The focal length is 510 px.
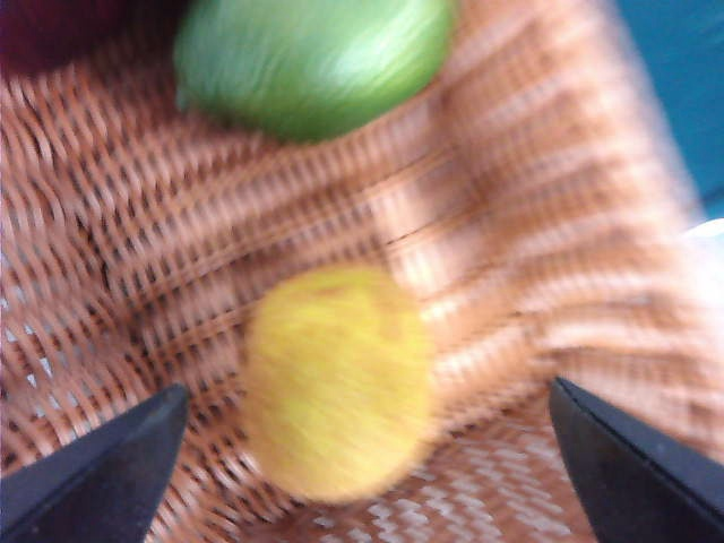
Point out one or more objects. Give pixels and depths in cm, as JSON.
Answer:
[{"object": "yellow fruit", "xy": [336, 384], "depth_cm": 13.6}, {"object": "green fruit", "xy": [306, 63], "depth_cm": 13.6}]

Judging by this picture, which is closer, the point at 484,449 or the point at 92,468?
the point at 92,468

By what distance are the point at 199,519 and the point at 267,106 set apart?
13.6 centimetres

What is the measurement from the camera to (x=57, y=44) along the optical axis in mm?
142

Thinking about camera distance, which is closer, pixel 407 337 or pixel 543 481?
pixel 407 337

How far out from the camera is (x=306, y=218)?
7.21 inches

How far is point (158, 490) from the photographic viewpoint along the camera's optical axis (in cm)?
11.0

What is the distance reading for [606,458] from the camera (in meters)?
0.097

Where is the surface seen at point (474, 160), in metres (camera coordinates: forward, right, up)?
(0.179, 0.036, 0.039)

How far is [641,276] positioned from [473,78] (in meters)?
0.079

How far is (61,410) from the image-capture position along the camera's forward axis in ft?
0.477

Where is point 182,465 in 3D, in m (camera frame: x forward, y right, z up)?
(0.176, -0.064, -0.066)

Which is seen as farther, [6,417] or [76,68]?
[76,68]

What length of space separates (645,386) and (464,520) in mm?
70

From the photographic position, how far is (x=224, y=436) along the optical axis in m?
0.183

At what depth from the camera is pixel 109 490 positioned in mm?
92

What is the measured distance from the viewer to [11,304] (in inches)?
5.67
